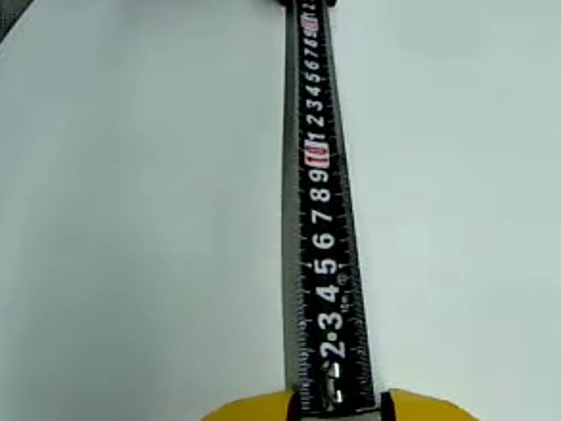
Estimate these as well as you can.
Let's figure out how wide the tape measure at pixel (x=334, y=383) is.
2.7 cm
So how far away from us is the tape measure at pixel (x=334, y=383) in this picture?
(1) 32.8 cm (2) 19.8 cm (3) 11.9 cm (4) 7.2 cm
(3)
